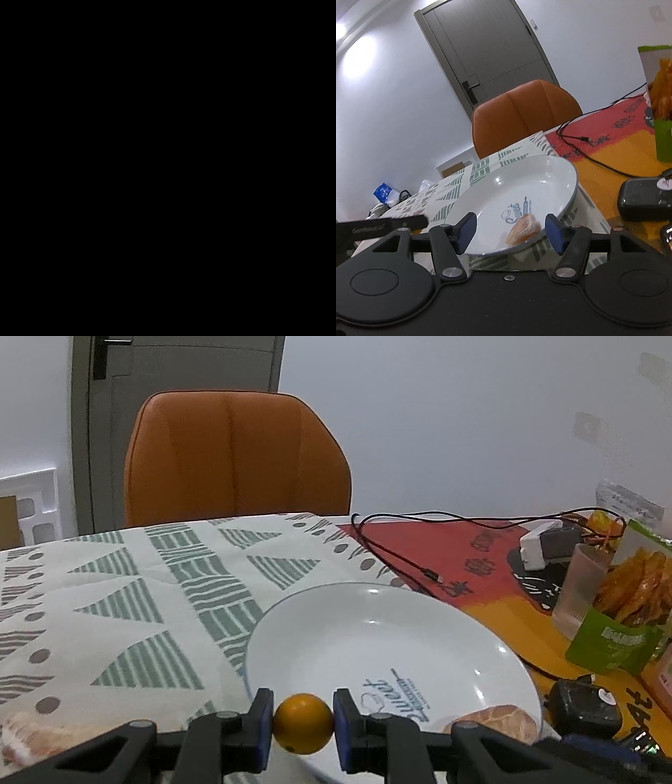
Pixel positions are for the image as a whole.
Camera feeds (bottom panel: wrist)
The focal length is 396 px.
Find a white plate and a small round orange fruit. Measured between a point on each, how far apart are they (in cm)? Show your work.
White plate: at (362, 632), depth ≈ 30.5 cm
Small round orange fruit: at (303, 728), depth ≈ 12.4 cm
Offset in the image plane ≈ 4.9 cm
Depth offset = 30.5 − 12.4 = 18.1 cm
Total distance = √(offset in the image plane² + depth offset²) = √(4.9² + 18.1²) = 18.8 cm
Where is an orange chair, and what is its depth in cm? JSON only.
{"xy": [236, 458], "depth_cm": 70.8}
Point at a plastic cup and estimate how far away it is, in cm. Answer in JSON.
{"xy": [578, 591], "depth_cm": 35.0}
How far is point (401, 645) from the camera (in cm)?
30.3
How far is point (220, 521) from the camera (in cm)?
47.6
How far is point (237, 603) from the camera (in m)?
0.330
